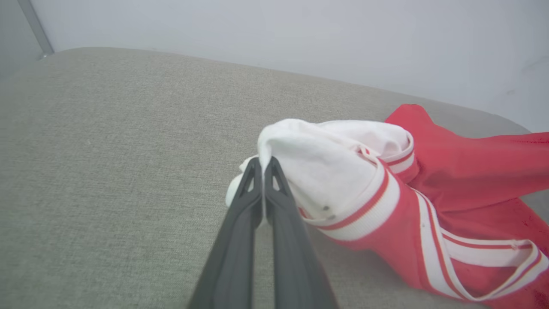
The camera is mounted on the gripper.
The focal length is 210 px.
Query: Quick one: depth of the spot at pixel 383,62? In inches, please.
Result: Approx. 22.8 inches
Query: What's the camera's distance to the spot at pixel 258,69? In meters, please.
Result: Approx. 0.392 meters
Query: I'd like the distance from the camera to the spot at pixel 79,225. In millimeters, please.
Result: Approx. 155 millimeters
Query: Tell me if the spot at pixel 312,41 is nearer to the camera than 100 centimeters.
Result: Yes
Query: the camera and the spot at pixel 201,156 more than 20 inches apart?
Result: No
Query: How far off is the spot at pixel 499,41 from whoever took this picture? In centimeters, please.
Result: Approx. 54.1 centimeters
